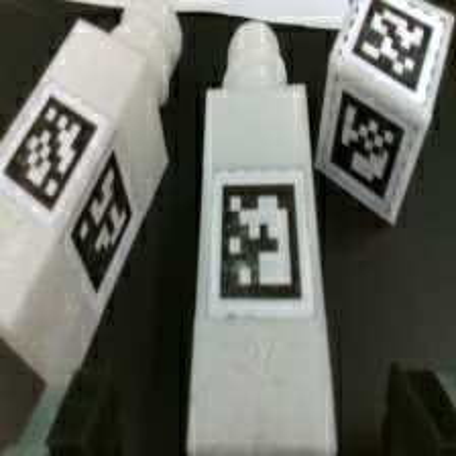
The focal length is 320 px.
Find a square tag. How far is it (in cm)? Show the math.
Position in the image: (259, 247)
Edge pixels: (212, 243), (306, 243)
Size in the image = 306 − 212 = 94 px
Real size ≈ 2.4 cm
Depth = focal length × real size / size in the image = 320 × 2.4 / 94 = 8.2 cm
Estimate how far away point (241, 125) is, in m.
0.095
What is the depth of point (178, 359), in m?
0.104
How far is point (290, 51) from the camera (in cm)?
14.9
